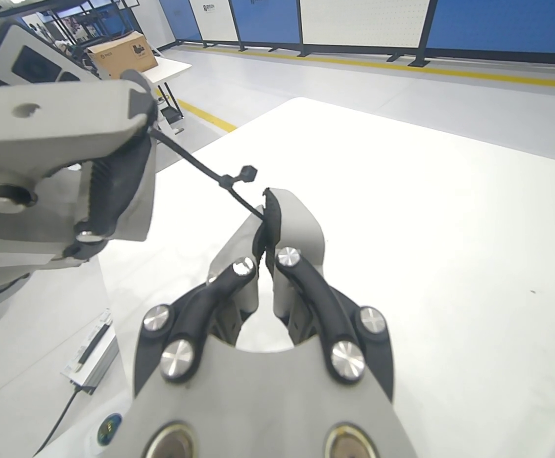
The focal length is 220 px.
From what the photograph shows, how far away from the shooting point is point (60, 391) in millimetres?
916

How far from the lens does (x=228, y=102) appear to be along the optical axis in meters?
2.133

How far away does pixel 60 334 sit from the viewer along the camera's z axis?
1050mm

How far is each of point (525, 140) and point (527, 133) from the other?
6.8cm

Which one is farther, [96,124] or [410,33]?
[410,33]

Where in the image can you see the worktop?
(443, 206)

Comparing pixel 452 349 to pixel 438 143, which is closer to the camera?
pixel 452 349

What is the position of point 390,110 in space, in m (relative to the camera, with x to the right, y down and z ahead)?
(0.840, -0.885, 1.491)

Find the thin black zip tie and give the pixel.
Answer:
(223, 180)

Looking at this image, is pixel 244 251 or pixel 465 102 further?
pixel 465 102

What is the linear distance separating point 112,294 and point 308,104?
534 millimetres

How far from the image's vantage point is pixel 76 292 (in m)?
1.161

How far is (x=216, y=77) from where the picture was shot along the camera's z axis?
259.8 centimetres

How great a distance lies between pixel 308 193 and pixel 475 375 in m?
0.266

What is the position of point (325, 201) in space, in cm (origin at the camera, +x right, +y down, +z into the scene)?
(7.5, -4.5, 33.3)

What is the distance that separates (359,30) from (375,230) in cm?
266.9

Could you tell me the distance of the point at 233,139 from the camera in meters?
0.480

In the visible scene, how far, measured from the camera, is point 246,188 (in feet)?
1.260

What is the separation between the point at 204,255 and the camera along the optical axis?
0.327 metres
